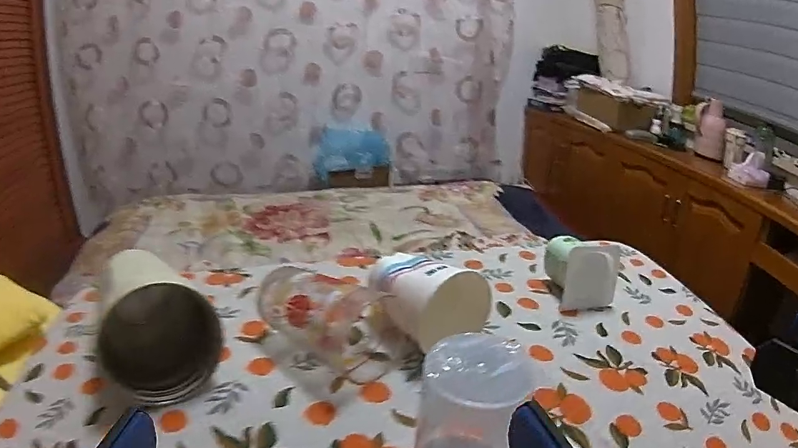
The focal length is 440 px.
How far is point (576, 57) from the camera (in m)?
1.785
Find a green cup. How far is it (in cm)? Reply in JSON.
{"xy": [581, 268], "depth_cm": 35.6}
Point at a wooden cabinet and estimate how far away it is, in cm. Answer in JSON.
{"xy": [656, 200], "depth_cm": 128.4}
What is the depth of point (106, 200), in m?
2.116
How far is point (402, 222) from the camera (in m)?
1.287
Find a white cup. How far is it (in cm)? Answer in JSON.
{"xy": [435, 300], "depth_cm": 29.5}
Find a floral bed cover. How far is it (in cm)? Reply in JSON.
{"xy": [320, 221], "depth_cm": 130.7}
